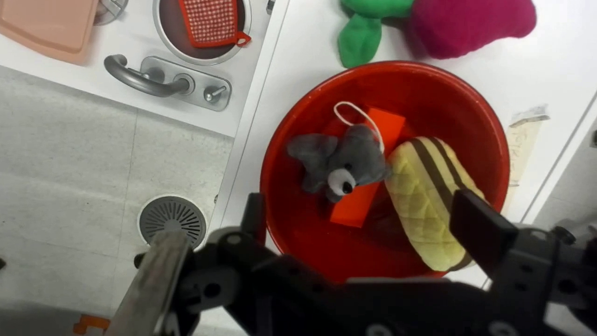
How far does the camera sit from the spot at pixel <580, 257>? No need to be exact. Roughly 11 cm
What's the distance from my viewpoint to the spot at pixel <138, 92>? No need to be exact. Roughly 61 cm
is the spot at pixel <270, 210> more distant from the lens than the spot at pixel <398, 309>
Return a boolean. True
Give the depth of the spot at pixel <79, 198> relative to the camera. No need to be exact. Roughly 116 cm
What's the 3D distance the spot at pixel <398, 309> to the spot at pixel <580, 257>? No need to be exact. Roughly 7 cm
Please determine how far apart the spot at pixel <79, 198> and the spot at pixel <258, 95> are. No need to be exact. Roughly 116 cm
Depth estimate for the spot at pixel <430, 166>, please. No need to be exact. Roughly 22 cm
